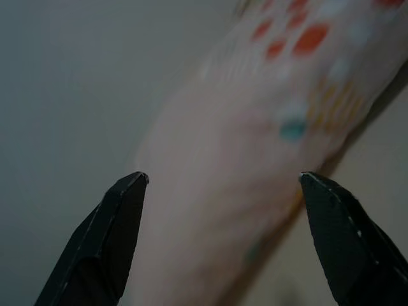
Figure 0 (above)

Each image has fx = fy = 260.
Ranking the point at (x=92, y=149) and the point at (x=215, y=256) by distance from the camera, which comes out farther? The point at (x=92, y=149).
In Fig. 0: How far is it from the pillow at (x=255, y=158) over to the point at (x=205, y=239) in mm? Approximately 88 mm.
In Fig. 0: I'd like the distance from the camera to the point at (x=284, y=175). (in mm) Approximately 246 mm.
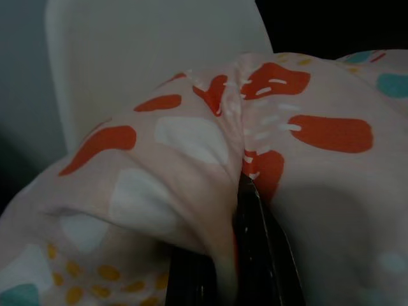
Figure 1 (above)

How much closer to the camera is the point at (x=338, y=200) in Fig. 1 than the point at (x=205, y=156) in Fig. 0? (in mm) 184 mm.
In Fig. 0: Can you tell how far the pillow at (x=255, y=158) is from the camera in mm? Approximately 245 mm.
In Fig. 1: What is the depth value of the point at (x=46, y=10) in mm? Approximately 271 mm.
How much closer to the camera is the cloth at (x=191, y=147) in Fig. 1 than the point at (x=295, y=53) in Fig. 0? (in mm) 170 mm.
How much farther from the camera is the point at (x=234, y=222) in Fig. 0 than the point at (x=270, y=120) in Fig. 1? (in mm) 138 mm.
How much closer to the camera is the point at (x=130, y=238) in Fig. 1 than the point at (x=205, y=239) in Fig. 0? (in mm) 166 mm.
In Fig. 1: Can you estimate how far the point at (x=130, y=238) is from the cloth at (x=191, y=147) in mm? Approximately 32 mm.
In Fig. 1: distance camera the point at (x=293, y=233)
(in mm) Approximately 79 mm.
